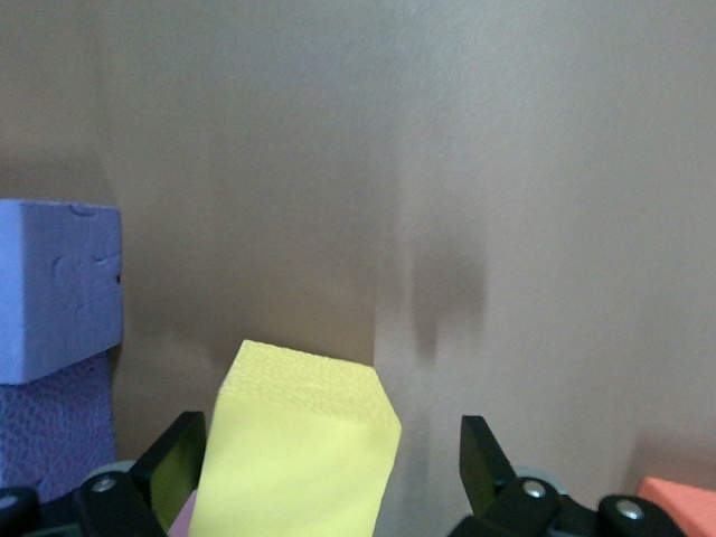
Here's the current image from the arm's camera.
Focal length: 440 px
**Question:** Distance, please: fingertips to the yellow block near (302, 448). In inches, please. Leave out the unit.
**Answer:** 1.5

